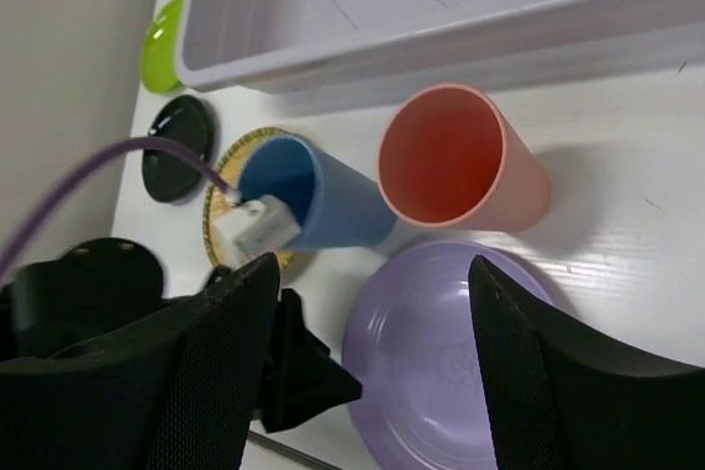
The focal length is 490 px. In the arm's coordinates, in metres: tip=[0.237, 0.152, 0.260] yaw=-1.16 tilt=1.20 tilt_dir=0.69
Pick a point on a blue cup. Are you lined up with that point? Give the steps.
Blue cup: pixel (337, 206)
Spot straight below the gripper: (587, 299)
Error right in the picture ~ -0.153 m
Error up in the picture ~ 0.070 m
Picture right, in the arm's axes = (cos(yaw), sin(yaw)) = (cos(-1.16), sin(-1.16)) = (0.399, -0.917)
Picture up, in the arm's axes = (-sin(yaw), cos(yaw)) = (0.917, 0.399)
Move = error right * picture right + error up * picture up = -0.153 * (0.399, -0.917) + 0.070 * (0.917, 0.399) = (0.003, 0.168) m
Target = tip + move = (0.237, 0.152) + (0.003, 0.168) = (0.240, 0.320) m
Distance to move = sqrt(0.003**2 + 0.168**2) = 0.168 m
Lined up (within 0.02 m)? 0.168 >= 0.02, so no
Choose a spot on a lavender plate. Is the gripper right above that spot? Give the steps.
Lavender plate: pixel (420, 417)
Spot straight below the gripper: (587, 299)
Error right in the picture ~ -0.141 m
Error up in the picture ~ -0.093 m
Picture right, in the arm's axes = (cos(yaw), sin(yaw)) = (cos(-1.16), sin(-1.16)) = (0.399, -0.917)
Picture up, in the arm's axes = (-sin(yaw), cos(yaw)) = (0.917, 0.399)
Move = error right * picture right + error up * picture up = -0.141 * (0.399, -0.917) + (-0.093) * (0.917, 0.399) = (-0.142, 0.092) m
Target = tip + move = (0.237, 0.152) + (-0.142, 0.092) = (0.095, 0.244) m
Distance to move = sqrt((-0.142)**2 + 0.092**2) = 0.169 m
Lined up (within 0.02 m)? 0.169 >= 0.02, so no
